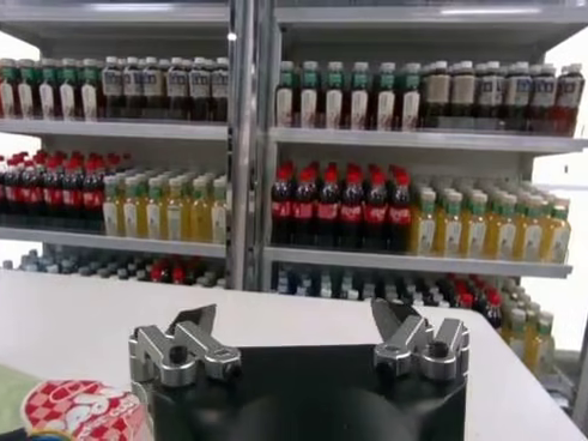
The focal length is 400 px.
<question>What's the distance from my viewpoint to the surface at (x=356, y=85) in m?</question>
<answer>1.16 meters</answer>
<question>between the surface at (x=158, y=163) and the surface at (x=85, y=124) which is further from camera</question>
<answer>The surface at (x=158, y=163)</answer>
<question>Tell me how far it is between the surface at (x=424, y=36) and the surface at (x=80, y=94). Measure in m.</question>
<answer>1.10 meters</answer>
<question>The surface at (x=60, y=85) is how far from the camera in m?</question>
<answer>1.25 meters</answer>
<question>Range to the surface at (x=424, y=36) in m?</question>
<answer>1.26 meters</answer>
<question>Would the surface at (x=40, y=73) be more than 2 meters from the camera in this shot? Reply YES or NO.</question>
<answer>NO</answer>
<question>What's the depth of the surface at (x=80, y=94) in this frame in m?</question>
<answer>1.24 meters</answer>
